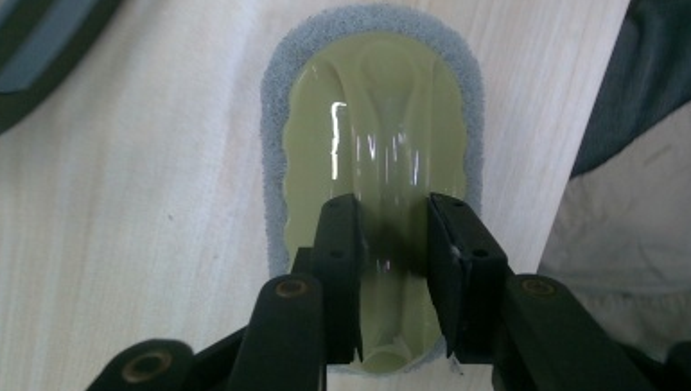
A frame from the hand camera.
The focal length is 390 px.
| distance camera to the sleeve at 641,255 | 25 centimetres |
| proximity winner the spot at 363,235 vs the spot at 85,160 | the spot at 363,235 |
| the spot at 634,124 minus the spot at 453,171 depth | 12 centimetres |
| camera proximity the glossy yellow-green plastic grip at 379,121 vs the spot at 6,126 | the glossy yellow-green plastic grip at 379,121 |
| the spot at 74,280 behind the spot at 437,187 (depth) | 5 centimetres |
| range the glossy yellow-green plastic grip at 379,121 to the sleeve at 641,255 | 25 centimetres |
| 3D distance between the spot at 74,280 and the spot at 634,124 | 31 centimetres |
